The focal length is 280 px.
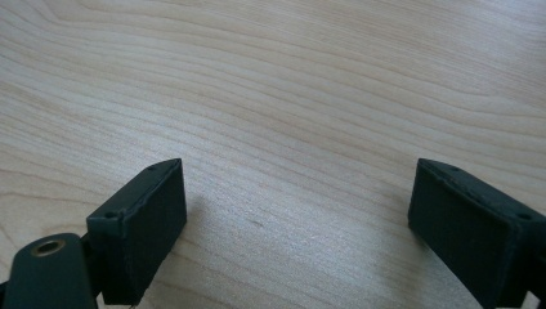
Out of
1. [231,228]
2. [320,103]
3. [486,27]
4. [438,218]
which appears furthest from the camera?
[486,27]

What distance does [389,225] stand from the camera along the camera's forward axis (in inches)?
4.02

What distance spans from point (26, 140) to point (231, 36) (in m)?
0.11

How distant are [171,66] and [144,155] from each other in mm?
50

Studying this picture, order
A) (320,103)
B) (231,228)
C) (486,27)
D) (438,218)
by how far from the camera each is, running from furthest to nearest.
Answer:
(486,27)
(320,103)
(231,228)
(438,218)

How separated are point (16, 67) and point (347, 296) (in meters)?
0.18

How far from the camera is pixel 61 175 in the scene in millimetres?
113

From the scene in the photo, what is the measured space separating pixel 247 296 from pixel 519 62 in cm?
16.7

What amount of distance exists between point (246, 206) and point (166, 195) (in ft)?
0.12

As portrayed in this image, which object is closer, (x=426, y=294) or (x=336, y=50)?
(x=426, y=294)

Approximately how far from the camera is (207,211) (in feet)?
0.35

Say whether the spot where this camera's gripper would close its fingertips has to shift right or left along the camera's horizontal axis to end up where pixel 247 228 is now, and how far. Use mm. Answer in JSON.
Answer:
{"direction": "left", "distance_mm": 18}

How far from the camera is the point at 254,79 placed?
135 millimetres

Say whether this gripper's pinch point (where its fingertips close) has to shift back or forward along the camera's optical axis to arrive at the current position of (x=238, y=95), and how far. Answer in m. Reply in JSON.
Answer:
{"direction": "forward", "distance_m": 0.018}

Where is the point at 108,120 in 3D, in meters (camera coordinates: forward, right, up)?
(0.125, -0.073, 0.015)

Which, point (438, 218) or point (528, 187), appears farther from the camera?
point (528, 187)

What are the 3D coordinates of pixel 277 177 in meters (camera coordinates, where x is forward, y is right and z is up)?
(0.112, 0.002, -0.009)

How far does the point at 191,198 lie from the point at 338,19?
0.405ft

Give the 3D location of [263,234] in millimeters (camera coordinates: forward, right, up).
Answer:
(101, -3, -29)

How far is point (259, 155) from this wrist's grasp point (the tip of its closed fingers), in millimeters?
16

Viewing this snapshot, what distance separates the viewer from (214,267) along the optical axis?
9.6 centimetres

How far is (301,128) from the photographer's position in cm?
12.2

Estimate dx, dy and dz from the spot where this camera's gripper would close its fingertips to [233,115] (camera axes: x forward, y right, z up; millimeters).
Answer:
(13, -26, 24)

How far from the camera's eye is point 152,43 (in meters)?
0.15

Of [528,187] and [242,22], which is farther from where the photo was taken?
[242,22]

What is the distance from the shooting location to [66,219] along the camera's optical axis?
104 mm

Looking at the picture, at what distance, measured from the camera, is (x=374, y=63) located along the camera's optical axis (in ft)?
0.46
